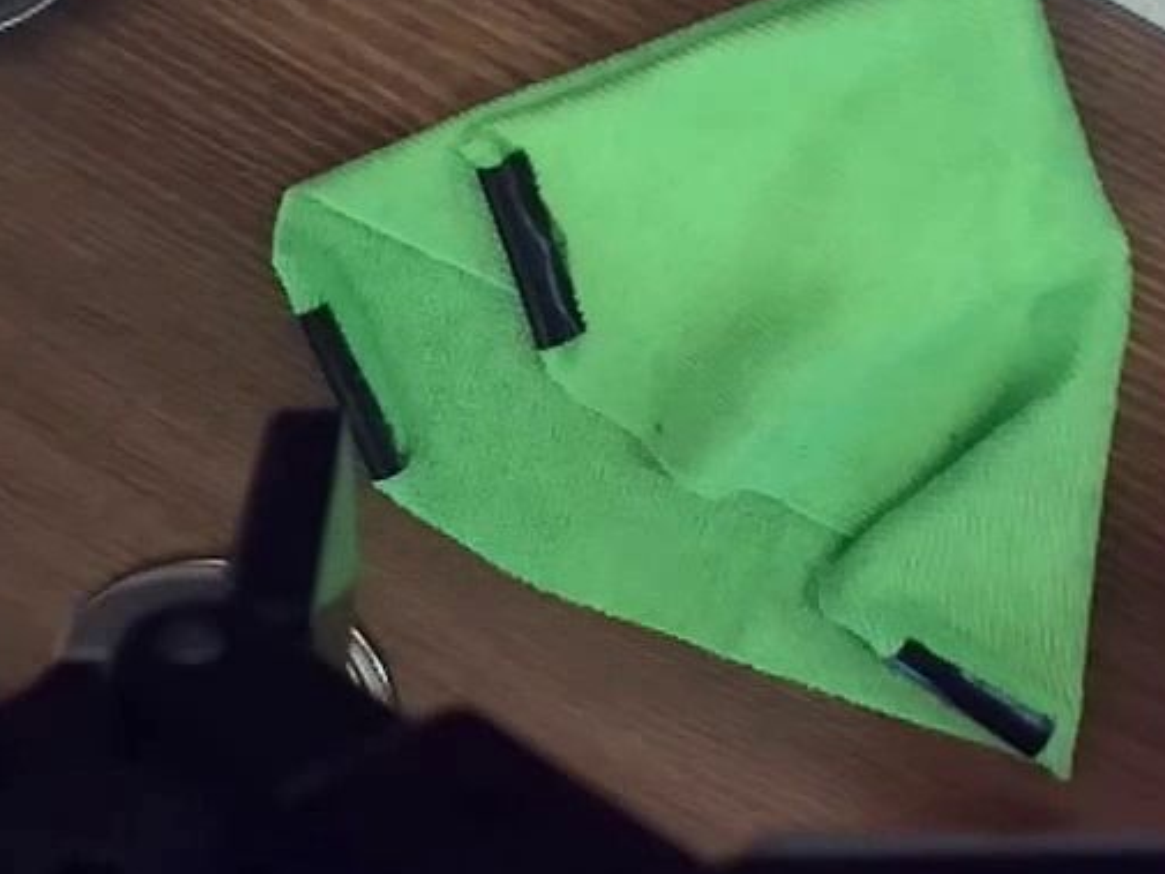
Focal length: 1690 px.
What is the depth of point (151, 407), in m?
0.439
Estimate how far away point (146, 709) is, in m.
0.108
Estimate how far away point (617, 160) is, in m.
0.397
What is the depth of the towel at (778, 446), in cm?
42.8
